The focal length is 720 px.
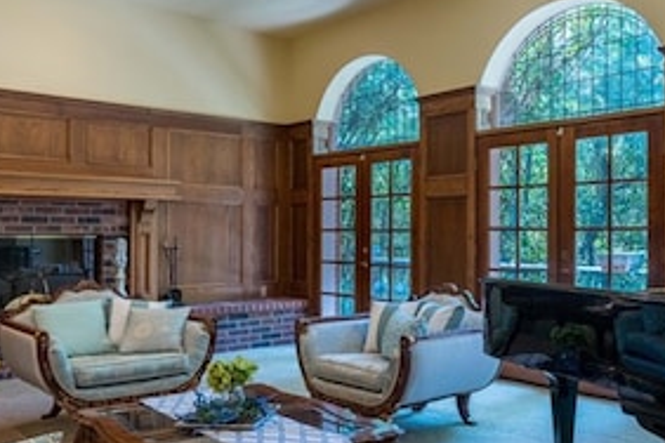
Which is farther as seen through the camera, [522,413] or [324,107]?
[324,107]

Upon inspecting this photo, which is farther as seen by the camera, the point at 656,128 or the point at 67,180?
the point at 67,180

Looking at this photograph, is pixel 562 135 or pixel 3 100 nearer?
pixel 562 135

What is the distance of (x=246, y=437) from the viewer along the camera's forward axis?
302cm

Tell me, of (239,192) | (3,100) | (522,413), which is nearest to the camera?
(522,413)

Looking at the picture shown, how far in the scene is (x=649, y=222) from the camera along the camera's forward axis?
16.4 feet

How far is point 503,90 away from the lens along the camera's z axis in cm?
639

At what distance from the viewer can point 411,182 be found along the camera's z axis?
715 cm

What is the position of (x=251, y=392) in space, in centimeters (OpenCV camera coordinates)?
(-40, 90, 383)

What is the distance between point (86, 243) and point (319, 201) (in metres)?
2.46

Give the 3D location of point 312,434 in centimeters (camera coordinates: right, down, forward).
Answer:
(-7, 90, 306)

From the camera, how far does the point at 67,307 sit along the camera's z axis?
515cm

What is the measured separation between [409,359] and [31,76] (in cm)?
507

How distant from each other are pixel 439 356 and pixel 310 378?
96cm

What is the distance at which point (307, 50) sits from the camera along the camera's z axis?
8.61 metres

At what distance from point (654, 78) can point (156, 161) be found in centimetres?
512

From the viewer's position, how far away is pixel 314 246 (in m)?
8.47

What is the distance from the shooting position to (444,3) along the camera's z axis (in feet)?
22.1

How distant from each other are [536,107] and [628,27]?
3.34 feet

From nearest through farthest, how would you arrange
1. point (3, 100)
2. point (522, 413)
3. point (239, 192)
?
point (522, 413) < point (3, 100) < point (239, 192)

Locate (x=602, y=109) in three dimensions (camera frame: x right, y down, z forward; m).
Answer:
(2.14, -0.88, 5.50)

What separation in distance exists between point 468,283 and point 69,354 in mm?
3244

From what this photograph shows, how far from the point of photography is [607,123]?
534 cm
